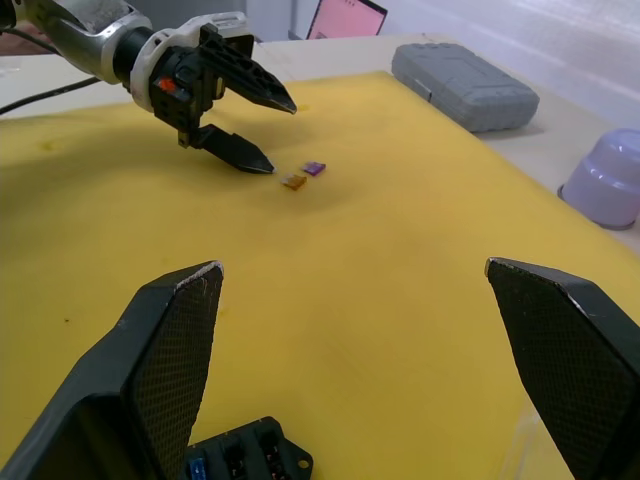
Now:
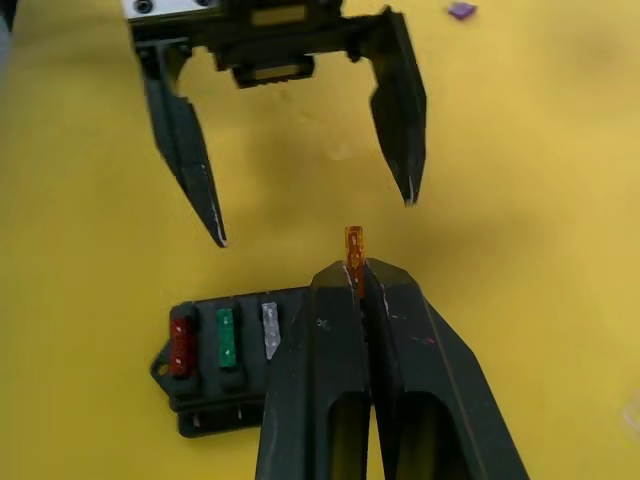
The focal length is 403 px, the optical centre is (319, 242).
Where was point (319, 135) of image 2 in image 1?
hidden
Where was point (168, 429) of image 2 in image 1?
out of view
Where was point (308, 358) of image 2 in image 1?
on the gripper
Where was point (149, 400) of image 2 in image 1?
out of view
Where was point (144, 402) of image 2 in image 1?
out of view
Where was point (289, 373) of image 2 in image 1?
on the gripper
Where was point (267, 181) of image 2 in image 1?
hidden
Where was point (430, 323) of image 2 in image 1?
on the gripper
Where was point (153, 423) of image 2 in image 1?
out of view
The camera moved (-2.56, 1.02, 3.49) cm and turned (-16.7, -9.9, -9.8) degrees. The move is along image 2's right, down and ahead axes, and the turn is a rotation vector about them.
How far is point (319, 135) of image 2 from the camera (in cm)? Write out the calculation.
In image 1: hidden, so can't triangulate
Depth by eye ≈ 22.0 cm
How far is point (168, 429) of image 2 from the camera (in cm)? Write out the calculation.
In image 1: out of view, so can't triangulate
Depth by eye ≈ 14.8 cm
